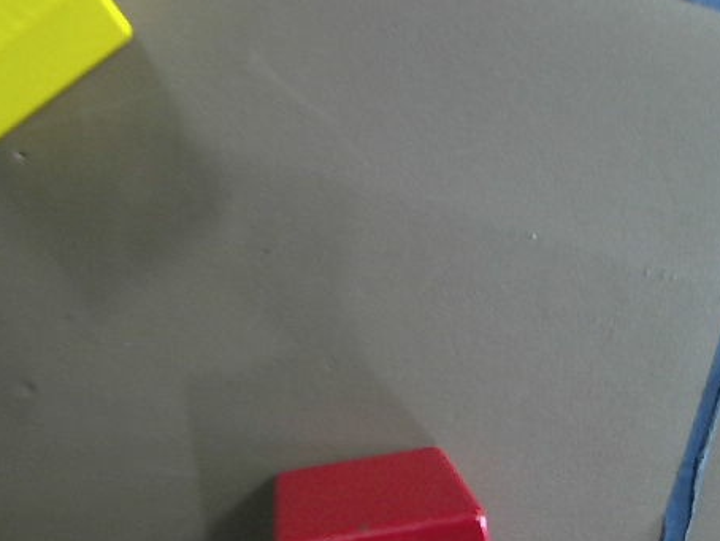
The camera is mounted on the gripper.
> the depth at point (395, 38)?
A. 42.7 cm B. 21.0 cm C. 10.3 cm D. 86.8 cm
B. 21.0 cm
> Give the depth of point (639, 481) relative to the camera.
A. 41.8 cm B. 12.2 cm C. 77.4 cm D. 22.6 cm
D. 22.6 cm
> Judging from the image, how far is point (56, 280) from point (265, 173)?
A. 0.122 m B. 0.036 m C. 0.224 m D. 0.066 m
D. 0.066 m
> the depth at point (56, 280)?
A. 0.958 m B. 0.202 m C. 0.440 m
B. 0.202 m
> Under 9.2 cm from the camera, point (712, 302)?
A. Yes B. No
B. No
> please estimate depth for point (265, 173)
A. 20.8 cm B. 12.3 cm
A. 20.8 cm
